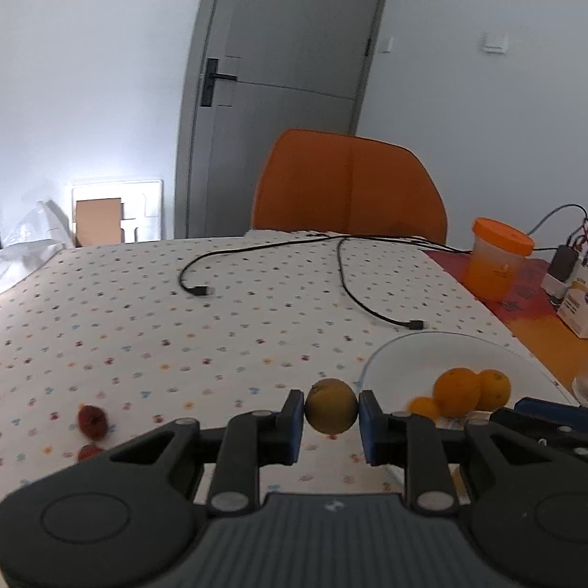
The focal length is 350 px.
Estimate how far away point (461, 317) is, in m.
0.433
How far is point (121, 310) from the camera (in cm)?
31.4
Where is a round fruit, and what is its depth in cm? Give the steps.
Position in the image: (331, 401)
Edge pixels: (328, 434), (334, 379)
Size in the image = √((334 - 328)² + (434 - 379)²) = 55 px
Physical size ≈ 2.3 cm
Depth = focal length × physical size / size in the image = 350 × 2.3 / 55 = 14.6 cm
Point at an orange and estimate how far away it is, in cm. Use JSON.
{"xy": [456, 395], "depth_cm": 26.0}
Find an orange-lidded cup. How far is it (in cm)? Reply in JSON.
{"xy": [501, 247], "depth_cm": 45.3}
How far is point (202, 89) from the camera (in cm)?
124.0
